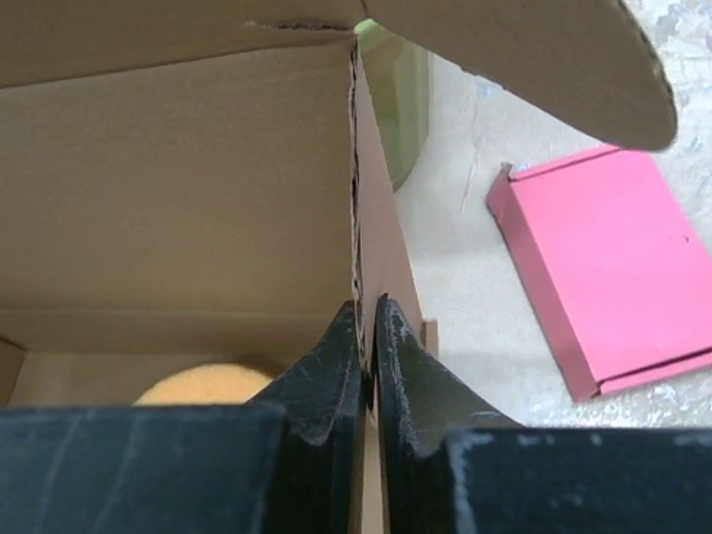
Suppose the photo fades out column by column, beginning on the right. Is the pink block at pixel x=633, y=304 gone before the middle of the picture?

yes

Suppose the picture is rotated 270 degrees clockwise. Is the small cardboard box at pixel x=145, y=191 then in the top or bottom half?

bottom

